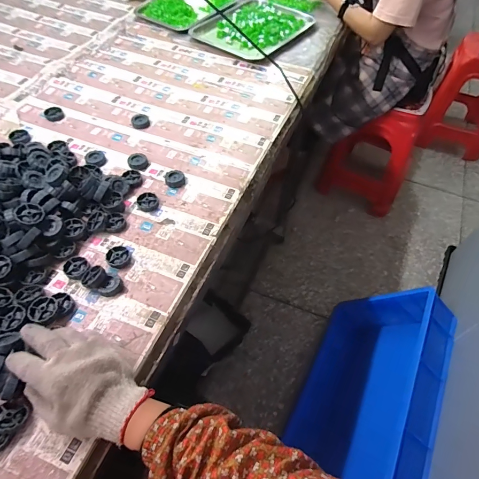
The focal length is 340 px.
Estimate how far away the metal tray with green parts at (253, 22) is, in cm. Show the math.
Opposite edges: (189, 33), (315, 21)
Real span ≈ 38.4 cm
Apparent span = √((315 − 189)² + (33 − 21)²) = 127 px
Distance = focal length × real span ÷ apparent span = 340 × 38.4 ÷ 127 = 102.8 cm
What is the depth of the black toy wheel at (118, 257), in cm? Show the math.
Opposite edges: (105, 257), (131, 257)
Real span ≈ 4.4 cm
Apparent span = 131 − 105 = 26 px
Distance = focal length × real span ÷ apparent span = 340 × 4.4 ÷ 26 = 57.5 cm
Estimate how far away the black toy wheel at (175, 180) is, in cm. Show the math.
Opposite edges: (164, 179), (186, 179)
Real span ≈ 4.3 cm
Apparent span = 186 − 164 = 22 px
Distance = focal length × real span ÷ apparent span = 340 × 4.3 ÷ 22 = 66.5 cm
